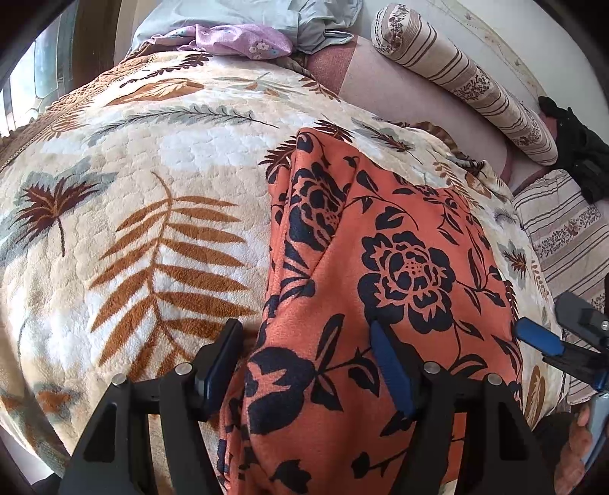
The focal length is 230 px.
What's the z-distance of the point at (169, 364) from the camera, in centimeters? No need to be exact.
9
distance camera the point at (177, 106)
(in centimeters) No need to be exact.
23
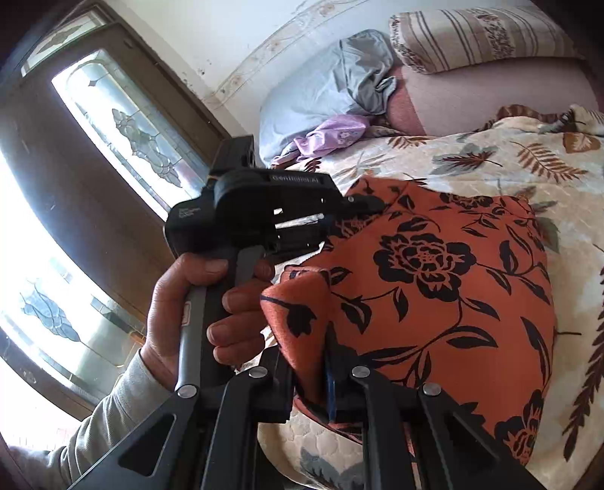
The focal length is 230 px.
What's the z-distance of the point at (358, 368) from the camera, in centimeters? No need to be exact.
8
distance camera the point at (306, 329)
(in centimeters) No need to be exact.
9
